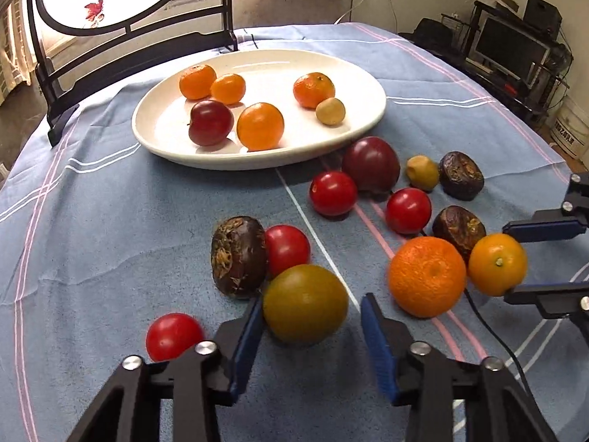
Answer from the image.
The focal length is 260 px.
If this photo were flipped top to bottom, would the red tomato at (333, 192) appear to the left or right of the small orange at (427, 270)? Left.
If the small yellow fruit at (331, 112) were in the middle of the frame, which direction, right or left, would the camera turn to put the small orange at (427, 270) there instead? Right.
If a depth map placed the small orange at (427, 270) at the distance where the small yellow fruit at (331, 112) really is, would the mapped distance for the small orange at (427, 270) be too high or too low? Too high.
